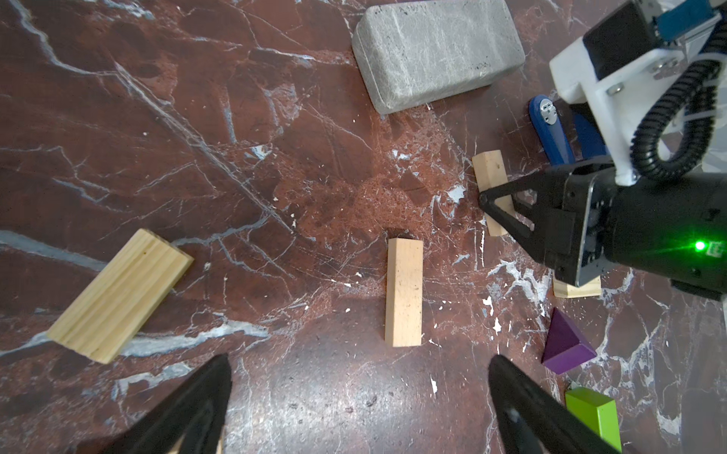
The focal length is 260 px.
### Need the left-right offset of the lime green block located at (x=592, y=405) wrt the fingertips. Answer in meters.
right: 0.224

### how far is the hand from the pale wood block located at (x=112, y=308) at the finger tips
Answer in meters. Digits only.
0.136

### Is the purple block located at (x=569, y=350) left or right of the gripper, and by how much, in meters?
right: 0.202

### Along the gripper's forward direction, how far do the fingertips have left to the purple block located at (x=569, y=350), in meters? Digits only.
0.105

### The lime green block located at (x=592, y=405) - up or down from the gripper axis in the wrist image?
down

